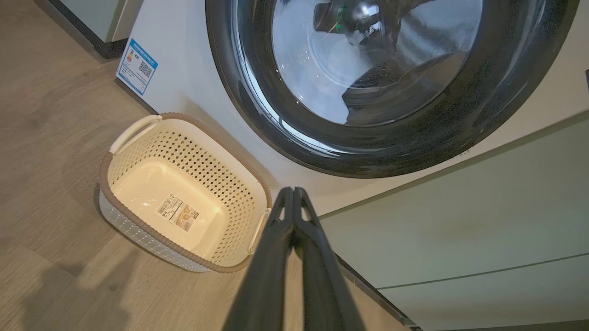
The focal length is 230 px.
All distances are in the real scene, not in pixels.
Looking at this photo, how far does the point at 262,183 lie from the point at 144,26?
38.1cm

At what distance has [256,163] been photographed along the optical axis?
21.46 inches

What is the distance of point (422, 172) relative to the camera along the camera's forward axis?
17.18 inches

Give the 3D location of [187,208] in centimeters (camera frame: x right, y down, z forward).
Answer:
(-23.8, 10.6, 50.0)

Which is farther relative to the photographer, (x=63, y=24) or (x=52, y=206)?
(x=63, y=24)

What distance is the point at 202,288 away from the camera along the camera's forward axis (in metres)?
0.46

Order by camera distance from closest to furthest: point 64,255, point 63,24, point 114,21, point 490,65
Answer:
point 490,65
point 64,255
point 114,21
point 63,24

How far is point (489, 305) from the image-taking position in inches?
26.76

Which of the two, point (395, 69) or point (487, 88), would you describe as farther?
point (395, 69)

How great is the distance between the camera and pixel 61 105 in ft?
1.40

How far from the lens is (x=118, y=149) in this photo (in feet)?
1.07

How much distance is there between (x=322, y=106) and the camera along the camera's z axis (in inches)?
16.16

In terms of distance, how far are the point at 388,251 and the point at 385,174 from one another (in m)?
0.34

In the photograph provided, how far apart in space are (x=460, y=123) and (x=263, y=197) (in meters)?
0.39

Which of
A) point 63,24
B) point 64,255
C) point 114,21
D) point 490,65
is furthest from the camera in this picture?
point 63,24

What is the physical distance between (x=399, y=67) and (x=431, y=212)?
333mm

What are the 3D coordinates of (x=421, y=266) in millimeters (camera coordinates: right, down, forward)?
(369, 303, 639)

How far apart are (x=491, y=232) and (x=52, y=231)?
33.44 inches

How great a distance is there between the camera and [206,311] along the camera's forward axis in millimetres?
446

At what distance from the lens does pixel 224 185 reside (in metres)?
0.54

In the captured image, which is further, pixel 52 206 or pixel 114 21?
pixel 114 21

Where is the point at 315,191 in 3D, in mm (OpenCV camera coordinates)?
(54, 75, 549)

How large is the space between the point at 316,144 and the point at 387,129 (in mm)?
126
